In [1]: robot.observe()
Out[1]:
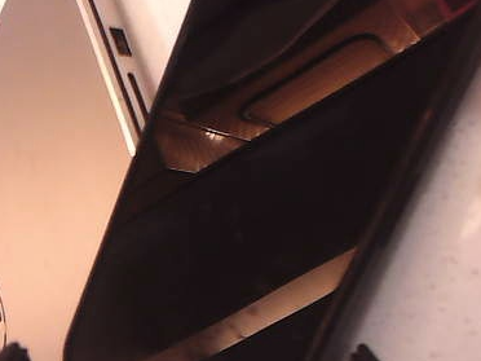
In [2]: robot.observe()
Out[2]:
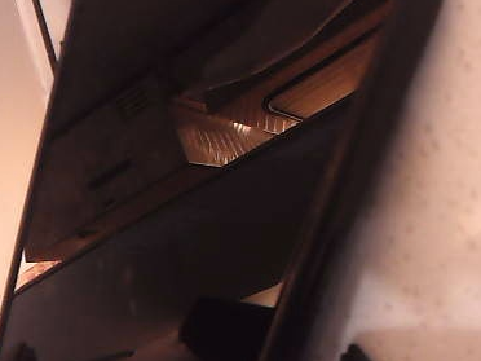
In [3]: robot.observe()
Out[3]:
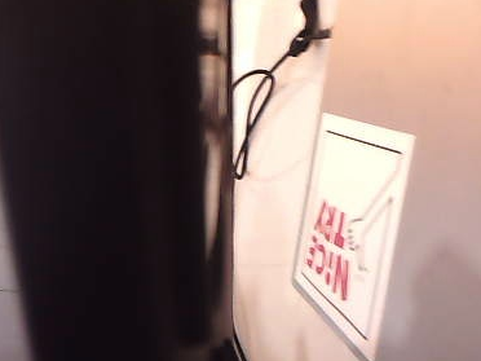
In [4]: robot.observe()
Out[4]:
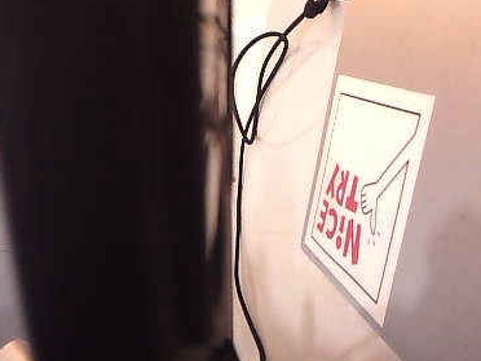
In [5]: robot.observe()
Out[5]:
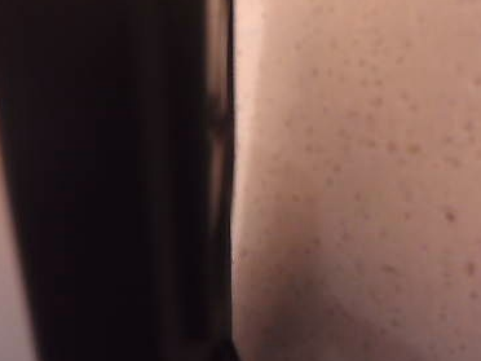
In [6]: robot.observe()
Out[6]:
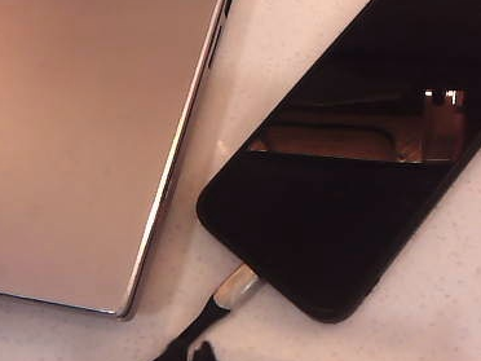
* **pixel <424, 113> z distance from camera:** 0.243 m.
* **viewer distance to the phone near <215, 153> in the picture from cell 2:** 0.104 m.
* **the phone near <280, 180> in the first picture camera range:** 0.150 m.
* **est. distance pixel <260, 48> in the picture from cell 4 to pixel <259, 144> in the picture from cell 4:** 0.090 m.
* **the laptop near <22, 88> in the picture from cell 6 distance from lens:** 0.289 m.
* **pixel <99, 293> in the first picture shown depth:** 0.200 m.
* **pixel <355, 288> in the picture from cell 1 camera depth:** 0.139 m.
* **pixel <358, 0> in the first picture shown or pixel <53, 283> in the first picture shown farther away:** Pixel <53, 283> in the first picture shown.
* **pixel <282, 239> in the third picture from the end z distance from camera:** 0.407 m.
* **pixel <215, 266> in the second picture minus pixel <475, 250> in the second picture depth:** 0.030 m.
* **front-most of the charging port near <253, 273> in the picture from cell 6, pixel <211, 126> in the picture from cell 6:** The charging port near <253, 273> in the picture from cell 6.
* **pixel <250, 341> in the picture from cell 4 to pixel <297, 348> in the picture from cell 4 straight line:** 0.087 m.
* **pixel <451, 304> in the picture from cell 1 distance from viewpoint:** 0.135 m.
